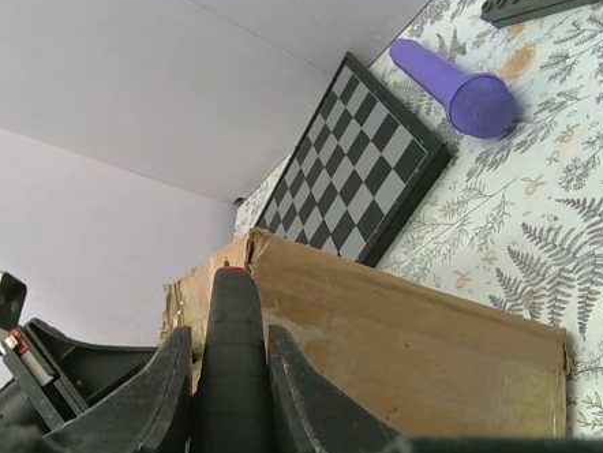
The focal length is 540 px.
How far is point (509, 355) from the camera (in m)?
0.311
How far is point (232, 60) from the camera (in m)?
0.756
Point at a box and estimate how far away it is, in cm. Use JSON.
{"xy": [444, 364], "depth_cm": 29.7}
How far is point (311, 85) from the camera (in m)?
0.779
